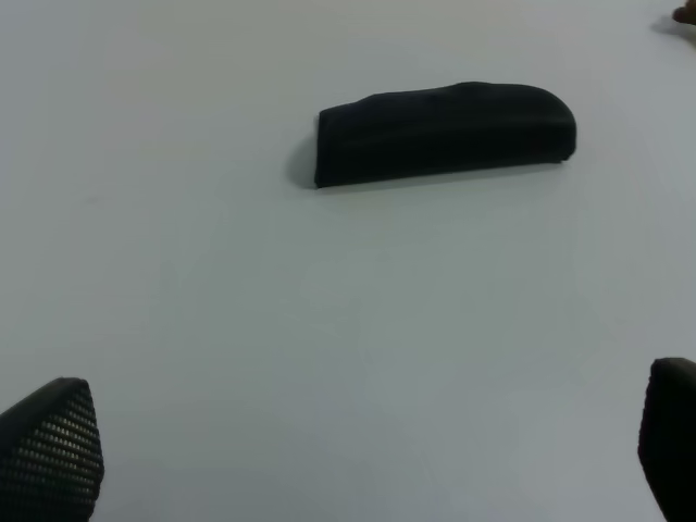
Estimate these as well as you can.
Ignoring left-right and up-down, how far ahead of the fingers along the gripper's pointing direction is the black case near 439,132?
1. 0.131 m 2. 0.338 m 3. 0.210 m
2
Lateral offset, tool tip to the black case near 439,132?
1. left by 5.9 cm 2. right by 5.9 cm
2
